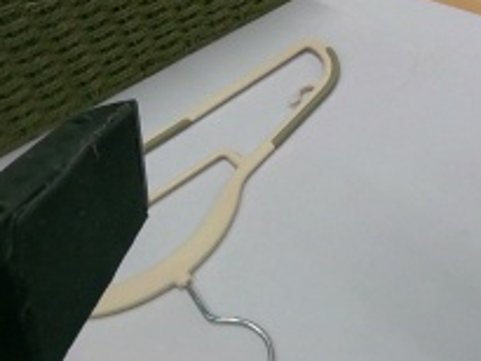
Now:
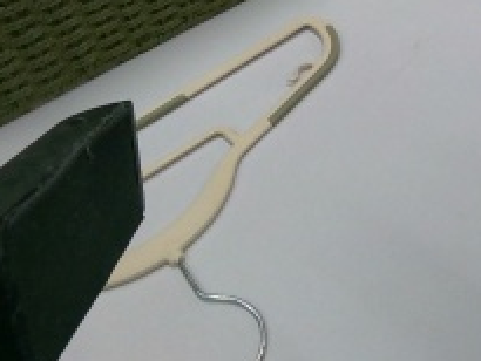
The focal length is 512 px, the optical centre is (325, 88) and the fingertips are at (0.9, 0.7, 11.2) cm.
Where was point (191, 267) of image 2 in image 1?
[199, 289]
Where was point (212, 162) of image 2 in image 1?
[217, 185]
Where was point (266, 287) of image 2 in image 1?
[273, 307]
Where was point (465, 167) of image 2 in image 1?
[465, 185]
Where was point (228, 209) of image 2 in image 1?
[235, 231]
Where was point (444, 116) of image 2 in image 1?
[443, 135]
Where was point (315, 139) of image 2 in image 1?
[318, 160]
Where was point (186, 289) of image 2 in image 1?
[194, 312]
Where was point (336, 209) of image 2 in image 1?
[340, 229]
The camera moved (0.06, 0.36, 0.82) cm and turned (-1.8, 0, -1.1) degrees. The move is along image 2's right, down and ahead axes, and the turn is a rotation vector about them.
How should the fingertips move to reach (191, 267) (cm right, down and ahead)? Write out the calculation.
Same point in image 1: (199, 289)
Lens distortion: small
Without the rotation = (199, 289) rotated by (1.8, 0, 1.1) degrees = (197, 268)
Disparity in x = 197 - 191 = 6 px, too small to triangulate
Depth by eye ≈ 27.1 cm
Right of the camera = (x - centre x) * depth / focal length = (191 - 325) * 27.1 / 512 = -7.1 cm
Down from the camera = (y - centre y) * depth / focal length = (267 - 88) * 27.1 / 512 = 9.5 cm
Offset = (right, down, depth) - fingertips = (-7.1, 9.5, 27.1) - (0.9, 0.7, 11.2) = (-8.0, 8.8, 15.9) cm
Is that point where the fingertips would close? no
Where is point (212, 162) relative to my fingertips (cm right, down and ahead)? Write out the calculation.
Same point in image 1: (217, 185)
Lens distortion: small
Without the rotation = (217, 185) rotated by (1.8, 0, 1.1) degrees = (216, 166)
Disparity in x = 216 - 212 = 4 px, too small to triangulate
Depth by eye ≈ 33.0 cm
Right of the camera = (x - centre x) * depth / focal length = (212 - 325) * 33.0 / 512 = -7.3 cm
Down from the camera = (y - centre y) * depth / focal length = (162 - 88) * 33.0 / 512 = 4.8 cm
Offset = (right, down, depth) - fingertips = (-7.3, 4.8, 33.0) - (0.9, 0.7, 11.2) = (-8.2, 4.1, 21.8) cm
Is that point where the fingertips would close? no
